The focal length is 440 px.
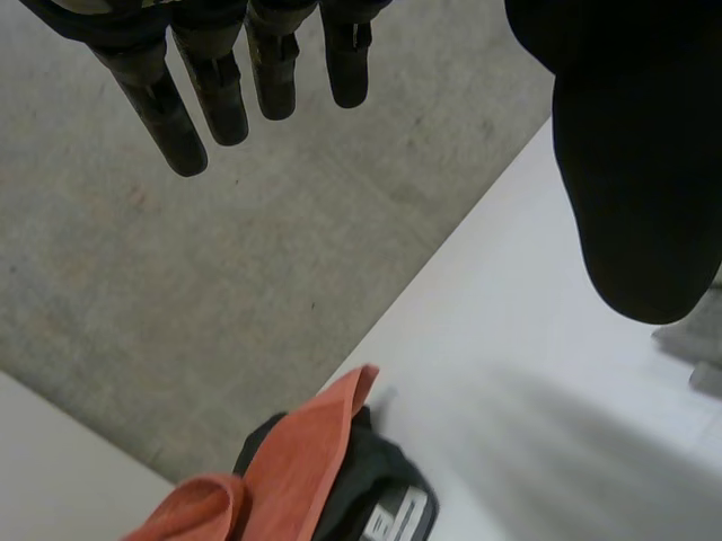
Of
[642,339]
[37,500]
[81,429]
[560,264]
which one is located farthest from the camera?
[81,429]

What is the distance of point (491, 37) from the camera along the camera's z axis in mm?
740

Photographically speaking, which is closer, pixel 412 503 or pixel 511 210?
pixel 412 503

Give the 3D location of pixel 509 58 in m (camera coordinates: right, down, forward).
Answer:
(0.251, -0.369, 0.750)

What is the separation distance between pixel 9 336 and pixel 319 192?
1.652 ft

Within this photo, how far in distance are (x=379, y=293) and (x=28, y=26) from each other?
0.63 m

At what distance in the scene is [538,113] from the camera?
0.77 m

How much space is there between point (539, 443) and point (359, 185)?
1.686ft

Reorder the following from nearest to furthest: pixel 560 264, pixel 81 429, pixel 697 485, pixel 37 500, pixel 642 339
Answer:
pixel 697 485, pixel 642 339, pixel 560 264, pixel 37 500, pixel 81 429

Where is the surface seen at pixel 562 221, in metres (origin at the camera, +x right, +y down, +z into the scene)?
(0.212, -0.056, 0.467)

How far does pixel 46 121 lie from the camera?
62.3cm

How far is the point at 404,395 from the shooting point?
1.572ft

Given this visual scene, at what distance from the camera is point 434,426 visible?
394mm

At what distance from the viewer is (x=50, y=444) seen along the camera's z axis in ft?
2.00

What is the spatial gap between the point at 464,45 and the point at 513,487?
0.69 meters

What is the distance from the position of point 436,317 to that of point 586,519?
33.6 centimetres

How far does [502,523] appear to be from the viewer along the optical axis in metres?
0.27

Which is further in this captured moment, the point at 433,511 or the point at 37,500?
the point at 37,500

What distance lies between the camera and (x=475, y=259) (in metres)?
0.59

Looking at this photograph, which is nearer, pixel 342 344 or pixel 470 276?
pixel 470 276

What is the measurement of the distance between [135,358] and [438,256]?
0.50 m

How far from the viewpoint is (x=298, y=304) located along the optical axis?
719 millimetres

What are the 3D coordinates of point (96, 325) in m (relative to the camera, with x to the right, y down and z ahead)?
(-0.400, 0.077, 0.662)
